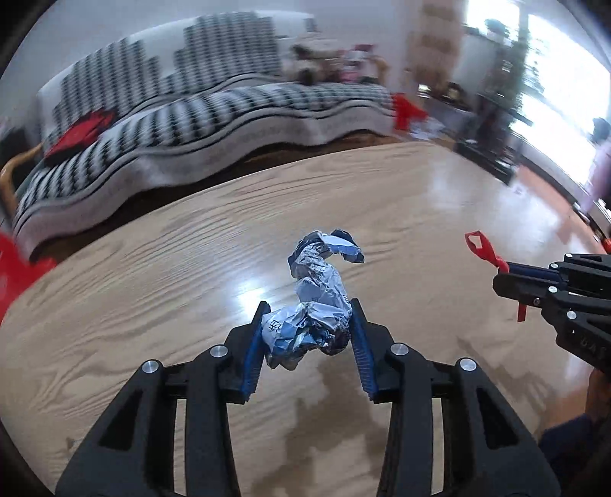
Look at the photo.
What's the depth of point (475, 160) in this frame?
The depth is 107.2 centimeters.
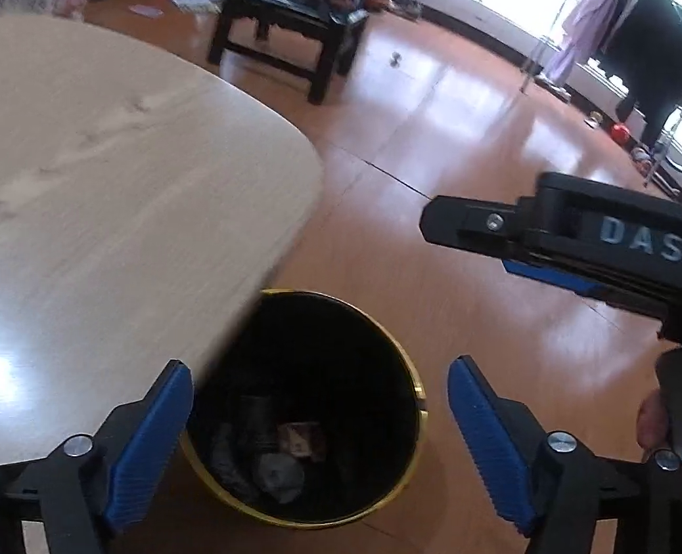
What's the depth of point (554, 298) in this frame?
The depth is 98.6 centimeters.
